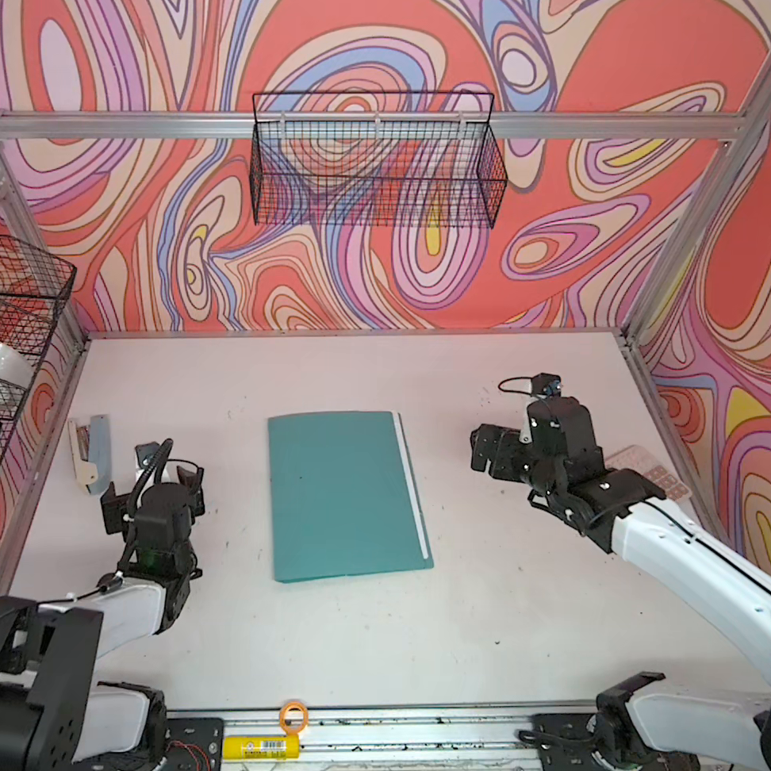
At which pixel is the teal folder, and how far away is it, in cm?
(347, 498), 97.9 cm
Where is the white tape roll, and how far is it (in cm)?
(3, 360), 77.2 cm
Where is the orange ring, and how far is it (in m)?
(289, 705), 0.774 m
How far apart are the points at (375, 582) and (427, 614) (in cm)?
8.9
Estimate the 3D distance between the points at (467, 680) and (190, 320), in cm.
86.1
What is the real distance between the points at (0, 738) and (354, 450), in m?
0.700
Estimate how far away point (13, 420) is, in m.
0.769
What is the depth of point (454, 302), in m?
1.235
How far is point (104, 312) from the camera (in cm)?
123.0
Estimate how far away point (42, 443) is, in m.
1.110
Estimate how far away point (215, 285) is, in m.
1.188
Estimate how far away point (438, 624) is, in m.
0.867
